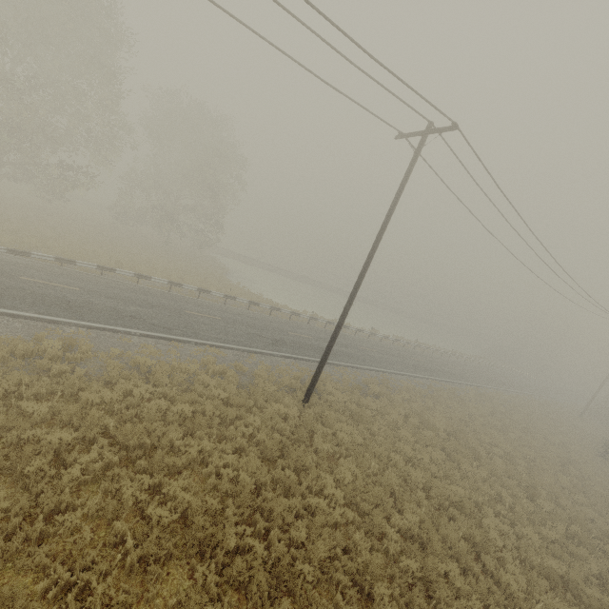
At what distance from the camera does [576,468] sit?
19.2 m

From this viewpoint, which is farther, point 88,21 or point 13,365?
point 88,21

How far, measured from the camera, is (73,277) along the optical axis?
16406 mm

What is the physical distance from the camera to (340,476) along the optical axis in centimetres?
961

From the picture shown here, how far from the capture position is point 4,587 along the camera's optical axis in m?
4.41

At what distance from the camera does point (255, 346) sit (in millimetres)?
17344

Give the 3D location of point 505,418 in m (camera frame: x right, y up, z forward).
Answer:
(15.65, -8.84, 23.67)

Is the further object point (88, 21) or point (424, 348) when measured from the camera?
point (424, 348)

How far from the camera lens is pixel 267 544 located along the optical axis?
6980 millimetres

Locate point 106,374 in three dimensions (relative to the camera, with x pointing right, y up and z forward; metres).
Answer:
(-6.36, -2.24, 9.76)

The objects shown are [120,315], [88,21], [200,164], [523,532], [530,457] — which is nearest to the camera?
[523,532]

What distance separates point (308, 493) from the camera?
9.02 m

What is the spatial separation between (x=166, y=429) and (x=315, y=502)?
471 centimetres

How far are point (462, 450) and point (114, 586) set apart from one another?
47.9 ft

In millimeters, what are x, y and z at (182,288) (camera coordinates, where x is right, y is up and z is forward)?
(-9192, 1180, 22891)

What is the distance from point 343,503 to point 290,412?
13.0 feet

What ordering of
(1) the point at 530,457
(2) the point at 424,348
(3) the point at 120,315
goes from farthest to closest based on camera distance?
1. (2) the point at 424,348
2. (1) the point at 530,457
3. (3) the point at 120,315

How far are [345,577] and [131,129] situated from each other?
32687mm

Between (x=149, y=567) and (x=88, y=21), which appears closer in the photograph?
(x=149, y=567)
